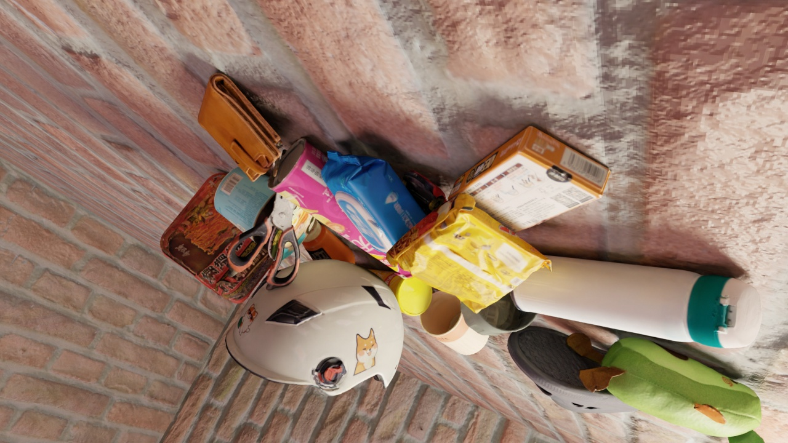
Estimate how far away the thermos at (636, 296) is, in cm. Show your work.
Opposite edges: (519, 285), (761, 321)
Actual size parallel to the image plane ≈ 23.9 cm
Size in the image = √((761 - 519)² + (321 - 285)²) = 245 px
Focal length ≈ 560 px
Distance from the camera = focal length · actual size / size in the image = 560 · 23.9 / 245 = 54.6 cm
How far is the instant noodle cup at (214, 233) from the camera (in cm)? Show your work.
Opposite edges: (184, 206), (266, 273)
Actual size parallel to the image plane ≈ 16.8 cm
Size in the image = √((266 - 184)² + (273 - 206)²) = 106 px
Distance from the camera = focal length · actual size / size in the image = 560 · 16.8 / 106 = 88.8 cm
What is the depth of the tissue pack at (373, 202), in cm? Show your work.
Opposite edges: (327, 151), (398, 240)
Actual size parallel to the image plane ≈ 12.0 cm
Size in the image = √((398 - 327)² + (240 - 151)²) = 114 px
Distance from the camera = focal length · actual size / size in the image = 560 · 12.0 / 114 = 58.9 cm
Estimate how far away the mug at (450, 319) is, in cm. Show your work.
Opposite edges: (429, 305), (485, 346)
Actual size parallel to the image plane ≈ 12.0 cm
Size in the image = √((485 - 429)² + (346 - 305)²) = 69 px
Distance from the camera = focal length · actual size / size in the image = 560 · 12.0 / 69 = 97.4 cm
